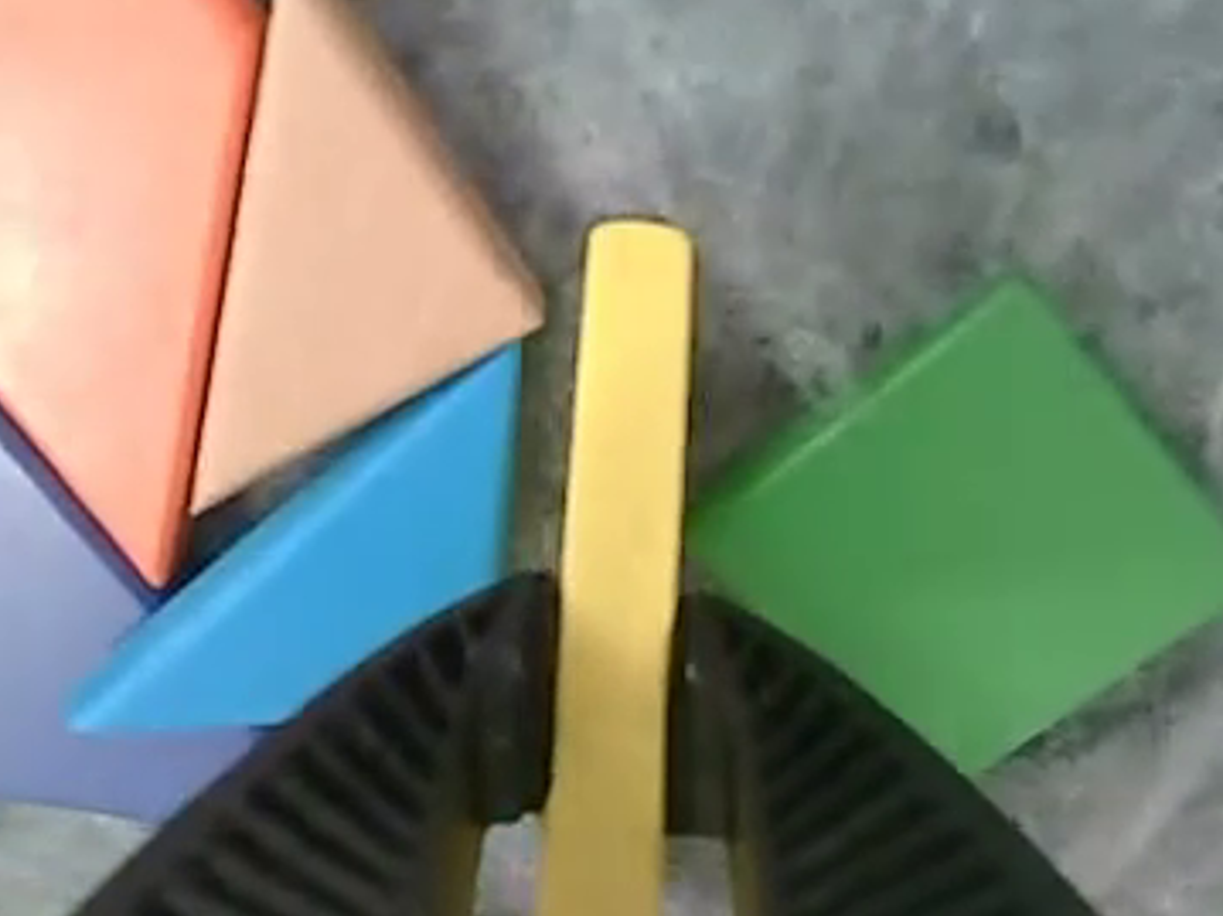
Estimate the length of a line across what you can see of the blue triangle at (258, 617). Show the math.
Real size ≈ 4.5 cm
Edges: (84, 731), (512, 451)
Size in the image = sqrt((512 - 84)^2 + (731 - 451)^2) = 511 px
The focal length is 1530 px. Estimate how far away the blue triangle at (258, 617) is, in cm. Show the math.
Distance = focal length * real size / size in the image = 1530 * 4.5 / 511 = 13.5 cm
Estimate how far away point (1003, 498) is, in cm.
12.9
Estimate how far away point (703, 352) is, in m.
0.13
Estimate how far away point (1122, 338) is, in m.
0.13
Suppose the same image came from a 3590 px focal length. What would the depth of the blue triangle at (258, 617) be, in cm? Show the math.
Distance = focal length * real size / size in the image = 3590 * 4.5 / 511 = 31.6 cm
